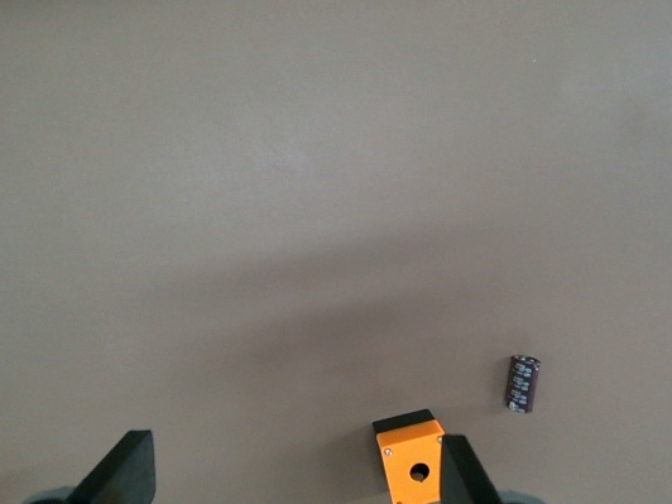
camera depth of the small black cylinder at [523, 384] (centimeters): 56.1
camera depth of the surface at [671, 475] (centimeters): 61.6
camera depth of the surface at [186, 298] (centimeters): 54.1
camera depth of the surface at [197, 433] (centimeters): 55.8
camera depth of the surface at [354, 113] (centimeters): 53.7
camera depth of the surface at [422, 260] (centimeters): 56.0
